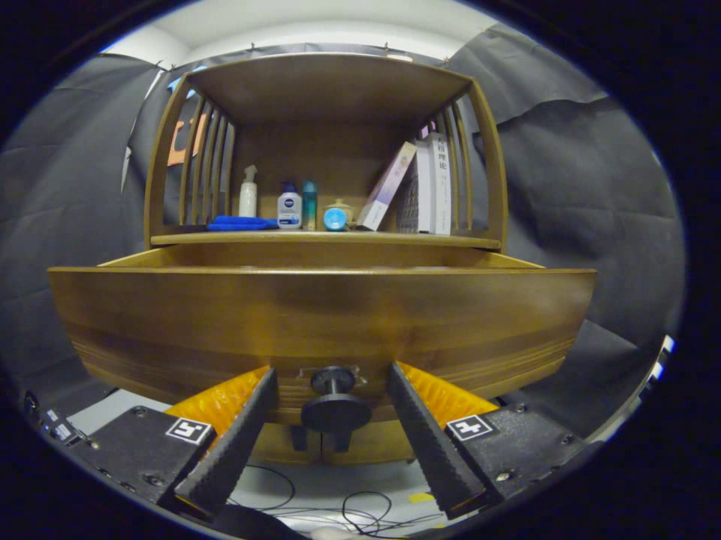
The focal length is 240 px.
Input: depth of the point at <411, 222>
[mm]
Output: ~534mm.
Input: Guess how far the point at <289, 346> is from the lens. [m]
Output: ~0.132m.
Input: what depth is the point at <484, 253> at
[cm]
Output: ~34.2cm.
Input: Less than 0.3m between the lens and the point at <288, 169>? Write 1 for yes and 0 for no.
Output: 0
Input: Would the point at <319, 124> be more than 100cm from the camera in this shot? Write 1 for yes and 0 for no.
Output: 0
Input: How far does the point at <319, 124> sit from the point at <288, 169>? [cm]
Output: ~18.8cm.
